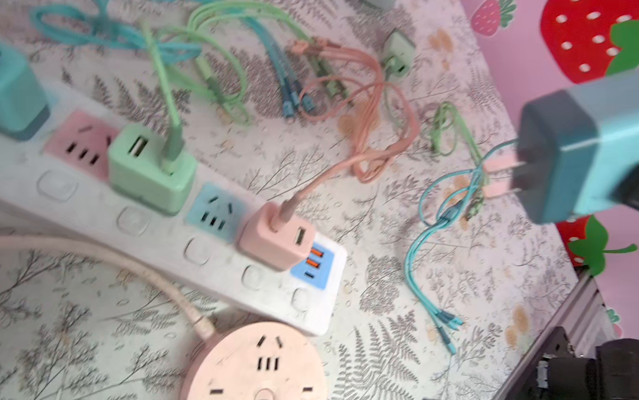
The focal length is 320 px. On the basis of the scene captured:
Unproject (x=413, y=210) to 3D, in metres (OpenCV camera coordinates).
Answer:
(0.120, 0.015, 0.392)

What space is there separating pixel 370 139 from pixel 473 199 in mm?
193

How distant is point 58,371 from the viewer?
7.71 inches

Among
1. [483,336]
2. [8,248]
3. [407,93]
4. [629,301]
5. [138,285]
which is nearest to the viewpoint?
[8,248]

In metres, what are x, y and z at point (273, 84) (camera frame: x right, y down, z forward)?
(-0.045, -0.110, 0.349)

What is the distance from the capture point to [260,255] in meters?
0.226

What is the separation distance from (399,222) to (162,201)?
25.7 cm

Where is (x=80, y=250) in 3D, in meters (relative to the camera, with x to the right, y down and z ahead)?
(-0.138, 0.029, 0.197)

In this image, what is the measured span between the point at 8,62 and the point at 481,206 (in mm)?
494

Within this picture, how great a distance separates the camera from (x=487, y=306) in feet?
1.332

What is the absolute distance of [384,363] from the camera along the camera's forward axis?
30.1 centimetres

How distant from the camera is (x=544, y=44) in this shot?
0.600 m

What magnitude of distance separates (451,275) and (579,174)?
1.055ft

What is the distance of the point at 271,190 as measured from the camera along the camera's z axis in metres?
0.306

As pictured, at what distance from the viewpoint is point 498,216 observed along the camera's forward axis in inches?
19.21

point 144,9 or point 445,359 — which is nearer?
point 144,9

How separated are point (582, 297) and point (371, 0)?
61.0cm

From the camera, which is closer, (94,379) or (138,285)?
(94,379)

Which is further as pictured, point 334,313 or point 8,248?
point 334,313

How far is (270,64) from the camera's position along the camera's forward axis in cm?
35.6

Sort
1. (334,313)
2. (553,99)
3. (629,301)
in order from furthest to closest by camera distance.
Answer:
(629,301) > (334,313) > (553,99)

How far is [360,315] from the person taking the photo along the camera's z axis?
0.306m

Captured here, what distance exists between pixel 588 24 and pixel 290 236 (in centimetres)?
66.2
